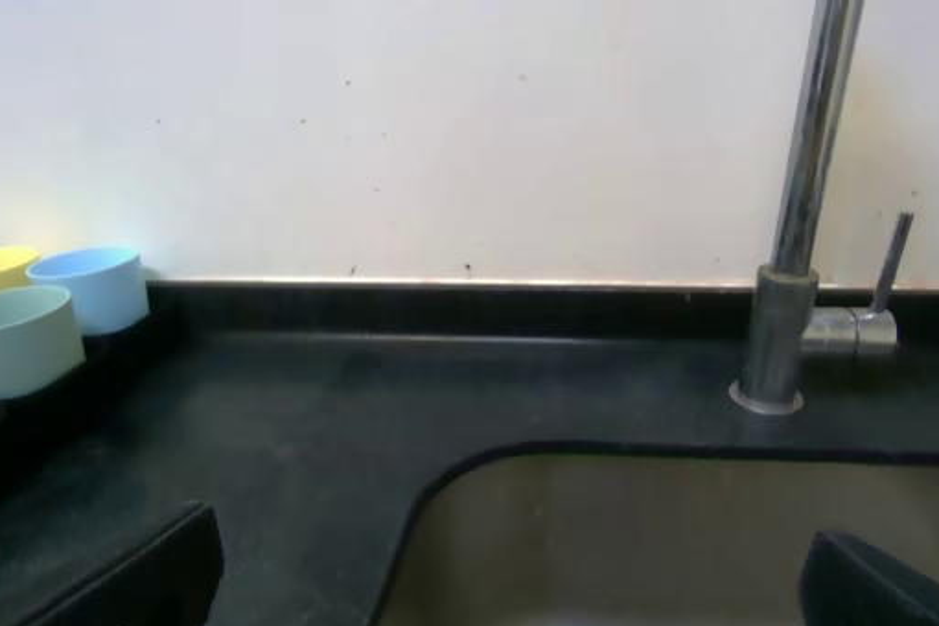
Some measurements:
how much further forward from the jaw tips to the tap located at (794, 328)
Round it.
Approx. 11 inches.
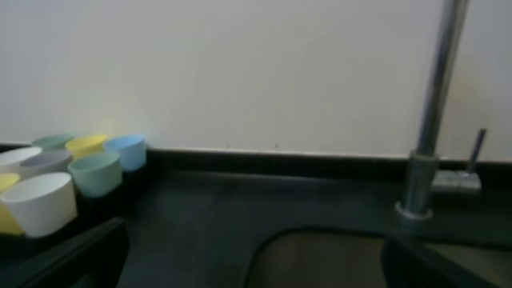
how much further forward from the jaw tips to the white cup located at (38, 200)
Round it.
Approx. 7 inches.
